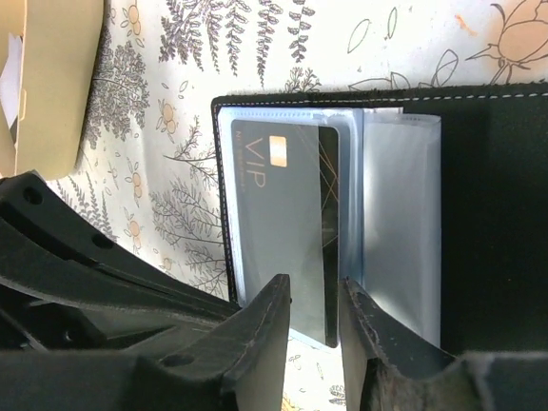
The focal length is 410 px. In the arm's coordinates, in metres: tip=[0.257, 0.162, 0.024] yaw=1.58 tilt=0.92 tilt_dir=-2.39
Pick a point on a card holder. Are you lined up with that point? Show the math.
Card holder: pixel (542, 142)
Going straight down, the gripper lands at: (324, 279)
Error right in the picture ≈ 0.066 m
Error up in the picture ≈ 0.051 m
Picture right, in the arm's axes = (cos(yaw), sin(yaw)) = (cos(1.58), sin(1.58)) = (-0.009, 1.000)
Picture up, in the arm's axes = (-sin(yaw), cos(yaw)) = (-1.000, -0.009)
Move = error right · picture right + error up · picture up = 0.066 · (-0.009, 1.000) + 0.051 · (-1.000, -0.009) = (-0.052, 0.066) m
Goal = tip + move = (0.257, 0.162) + (-0.052, 0.066) = (0.205, 0.228) m
Distance to move = √((-0.052)² + 0.066²) = 0.084 m
Lined up (within 0.02 m)? 0.084 ≥ 0.02, so no
